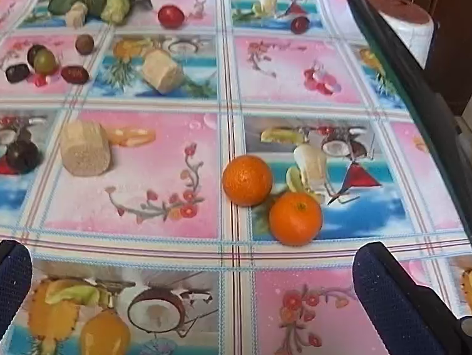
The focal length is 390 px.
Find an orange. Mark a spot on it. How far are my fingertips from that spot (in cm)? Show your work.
Where the fingertips would meet: at (192, 237), depth ≈ 12.9 cm
Orange: at (246, 175), depth ≈ 25.1 cm
Ahead = object depth - fingertip depth = 25.1 - 12.9 = 12.2 cm
Right of the fingertips ≈ 3.6 cm
Down from the fingertips ≈ -0.7 cm
Total distance = √(ahead² + right² + down²) = √(12.2² + 3.6² + (-0.7)²) = 12.7 cm
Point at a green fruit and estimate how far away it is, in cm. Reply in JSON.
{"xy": [44, 62], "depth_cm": 37.7}
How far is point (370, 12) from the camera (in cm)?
49.8
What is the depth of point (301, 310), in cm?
20.7
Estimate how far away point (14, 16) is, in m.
0.508
